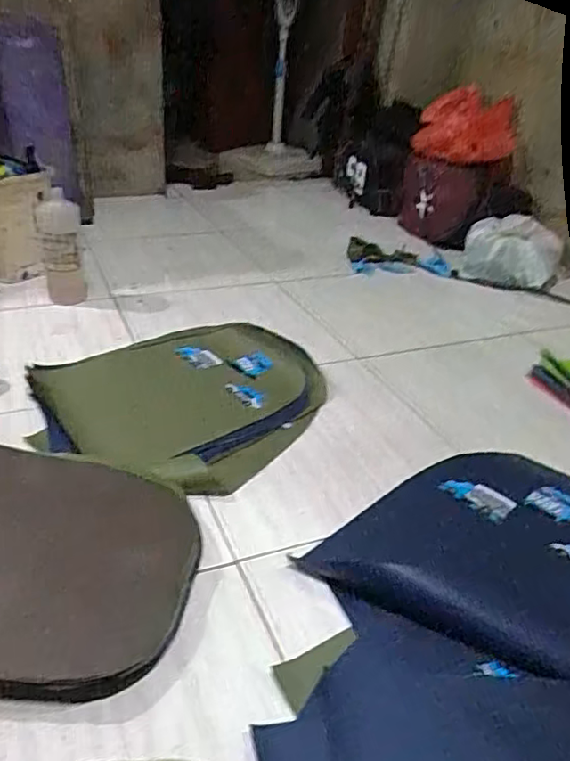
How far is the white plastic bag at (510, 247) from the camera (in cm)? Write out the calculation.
Opposite edges: (461, 253), (562, 253)
Real size ≈ 24.8 cm
Size in pixels = 562 - 461 = 101 px
Focal length ≈ 590 px
Depth = focal length × real size / size in pixels = 590 × 24.8 / 101 = 144.9 cm
